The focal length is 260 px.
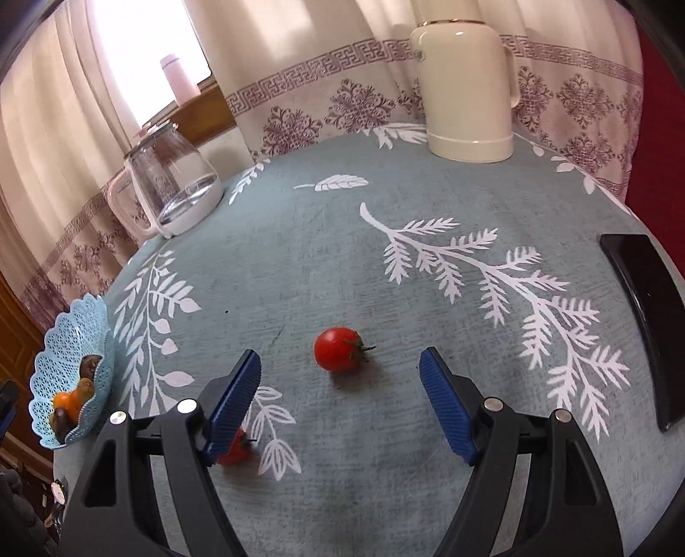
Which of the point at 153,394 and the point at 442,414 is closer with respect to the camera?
the point at 442,414

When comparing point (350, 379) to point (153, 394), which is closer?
point (350, 379)

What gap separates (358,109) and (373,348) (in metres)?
0.492

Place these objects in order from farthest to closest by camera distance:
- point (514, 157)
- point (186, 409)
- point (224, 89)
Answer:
point (224, 89) → point (514, 157) → point (186, 409)

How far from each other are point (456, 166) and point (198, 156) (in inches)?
16.55

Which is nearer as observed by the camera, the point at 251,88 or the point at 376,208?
the point at 376,208

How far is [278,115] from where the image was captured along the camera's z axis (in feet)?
1.501

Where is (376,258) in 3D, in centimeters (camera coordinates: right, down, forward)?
(2.8, -1.9, 20.4)

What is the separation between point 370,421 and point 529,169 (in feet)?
1.019

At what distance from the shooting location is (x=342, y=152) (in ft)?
1.258

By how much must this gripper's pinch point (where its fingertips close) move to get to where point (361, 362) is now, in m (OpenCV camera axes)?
(0.011, 0.009, 0.018)

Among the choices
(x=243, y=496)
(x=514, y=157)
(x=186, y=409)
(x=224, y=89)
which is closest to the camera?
(x=186, y=409)

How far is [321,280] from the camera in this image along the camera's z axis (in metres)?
0.206

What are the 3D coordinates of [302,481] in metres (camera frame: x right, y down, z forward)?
(-0.020, 0.106, 0.110)

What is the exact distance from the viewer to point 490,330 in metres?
0.135

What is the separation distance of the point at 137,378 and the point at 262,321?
16.0 centimetres

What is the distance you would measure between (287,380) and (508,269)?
167 mm

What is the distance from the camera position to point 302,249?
0.241m

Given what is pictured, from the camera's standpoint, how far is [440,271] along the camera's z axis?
0.575 ft

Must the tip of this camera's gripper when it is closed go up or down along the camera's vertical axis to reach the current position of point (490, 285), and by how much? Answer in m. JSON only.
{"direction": "up", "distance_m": 0.034}

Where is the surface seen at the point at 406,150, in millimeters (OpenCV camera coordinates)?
(95, -190, 337)

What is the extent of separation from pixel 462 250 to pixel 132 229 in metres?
0.482

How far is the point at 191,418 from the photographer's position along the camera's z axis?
0.206 ft

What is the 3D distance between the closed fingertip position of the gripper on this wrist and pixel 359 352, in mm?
15

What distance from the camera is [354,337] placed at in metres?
0.143

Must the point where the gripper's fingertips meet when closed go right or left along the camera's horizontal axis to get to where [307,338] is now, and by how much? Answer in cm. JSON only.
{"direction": "left", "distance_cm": 2.3}

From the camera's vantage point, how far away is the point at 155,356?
20.8cm
